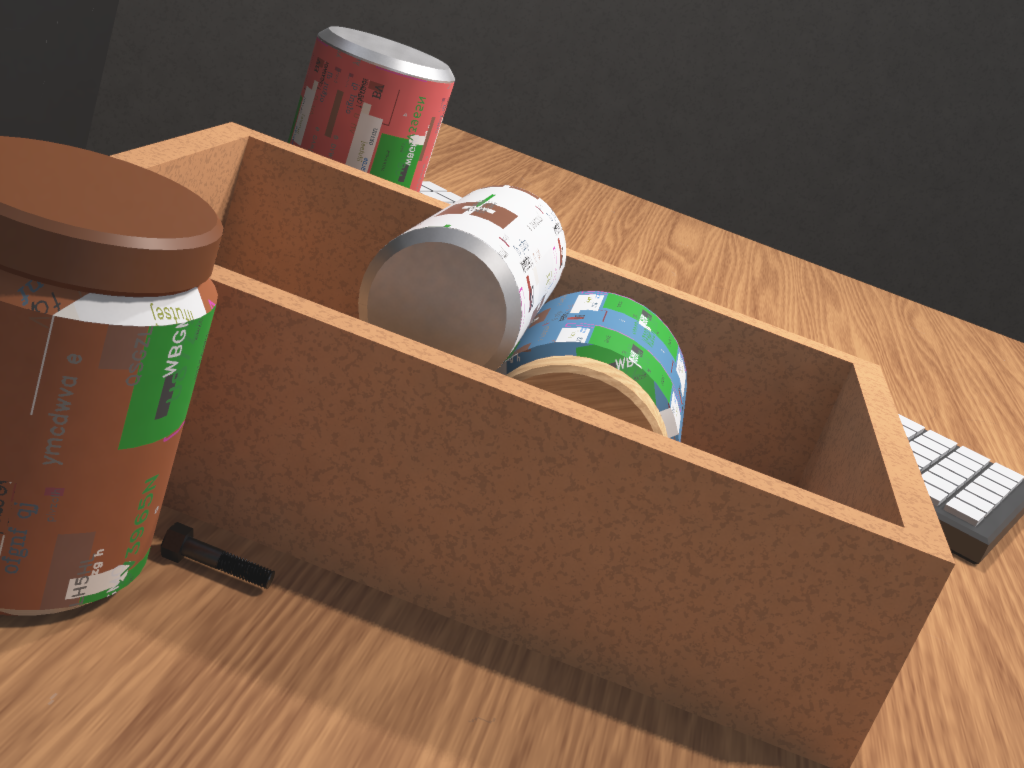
distance from camera to the surface at (193,329)? No need to be exact.
32 centimetres
Report the depth value at the bolt located at (211,556). No need to be exact.
37 centimetres
Please tell me the depth of the can located at (468,275) as seen from the camera. No need to be exact.
40 centimetres
Looking at this photo, would you say the surface at (246,160) is nearer to the camera than the surface at (433,458)? True or false?
false
Let me know the depth of the surface at (559,767). No need to be exact.
34 centimetres
Which of the surface at (19,536) and the surface at (952,23) is at the greater distance from the camera?
the surface at (952,23)
What is the true 3D distance from the surface at (433,458) to the surface at (952,23)? No need to be exact.
395 centimetres
What's the 3D distance the can located at (468,275) to the bolt located at (211,556)? No need to be exact.
12 centimetres
